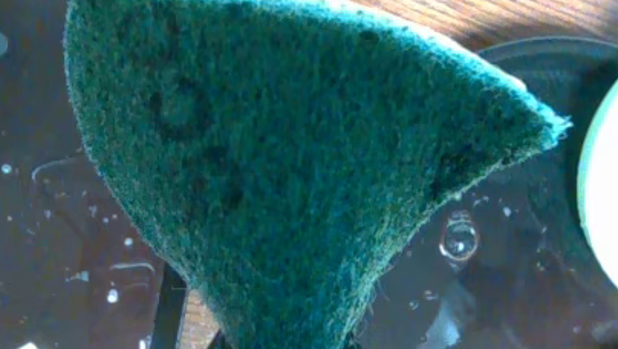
Pixel <230, 343> vs pixel <132, 270>: is the first one nearer the camera? Answer: Yes
What is the distance between the camera and pixel <48, 124>? Roughly is fine. Spell it out. Answer: Eight inches
How far into the scene is pixel <172, 35>, counting from the camera? Roughly is fine. Spell it out. Answer: Two inches
What's the distance between pixel <132, 270> and pixel <230, 343>? Roughly is fine. Spell it out. Answer: Seven inches
Compared with pixel <580, 213>, is pixel <303, 204> closer to the camera? Answer: Yes
Estimate how far pixel <580, 213> lies from pixel <172, 35> in the physical scene. Roughly is fine. Spell it out. Answer: Twelve inches
How far is pixel <165, 51> located from pixel <303, 204>? Roughly is fine. Spell it out. Answer: One inch
